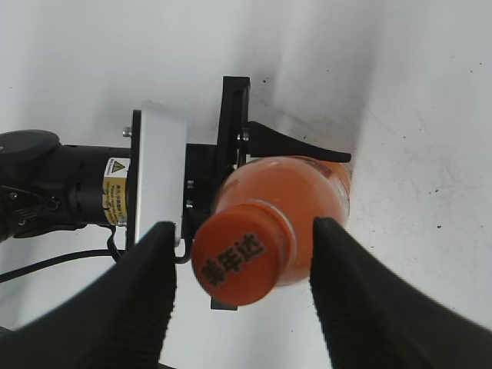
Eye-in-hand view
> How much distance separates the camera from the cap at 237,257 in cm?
11
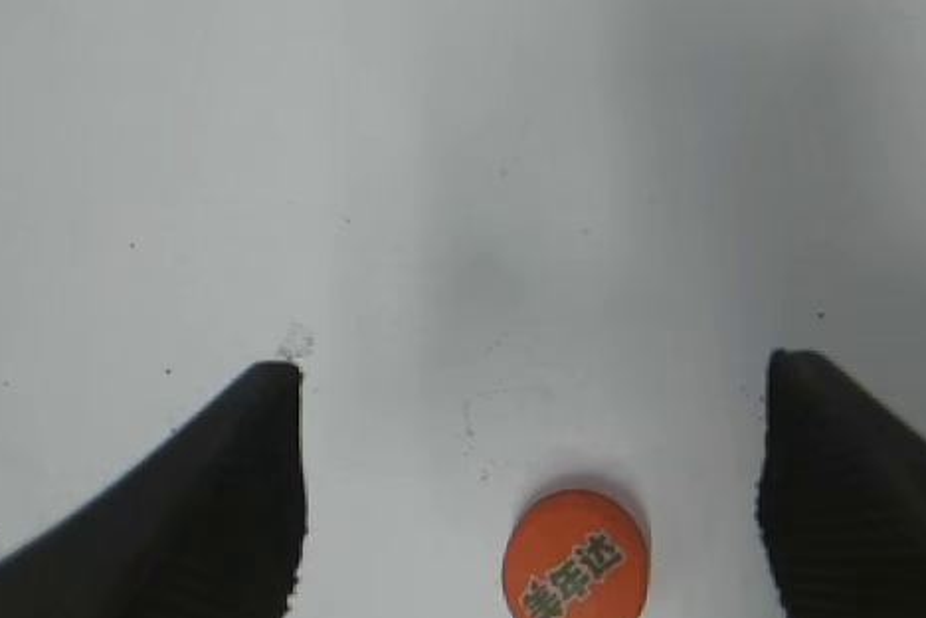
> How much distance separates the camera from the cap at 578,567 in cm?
17
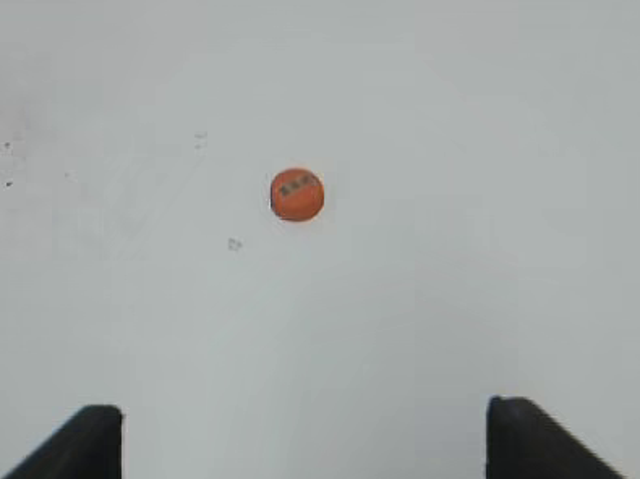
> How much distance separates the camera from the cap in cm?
41
